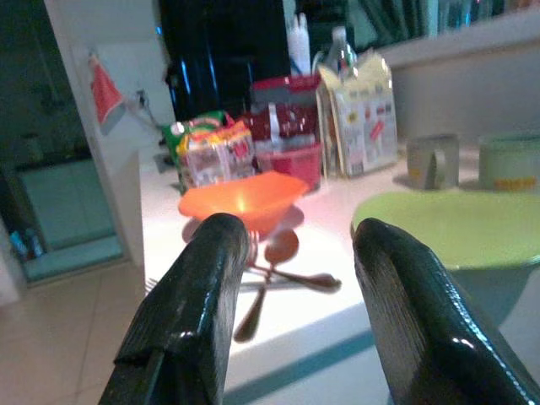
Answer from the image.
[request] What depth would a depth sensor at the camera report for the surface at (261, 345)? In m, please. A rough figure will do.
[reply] 0.27 m
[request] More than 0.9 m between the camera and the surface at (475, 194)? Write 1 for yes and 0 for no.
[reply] 0
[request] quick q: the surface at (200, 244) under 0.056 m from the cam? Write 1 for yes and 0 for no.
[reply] 0
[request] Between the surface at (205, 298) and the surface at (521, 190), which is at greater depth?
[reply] the surface at (521, 190)
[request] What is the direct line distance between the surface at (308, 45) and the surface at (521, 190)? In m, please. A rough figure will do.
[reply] 0.57 m
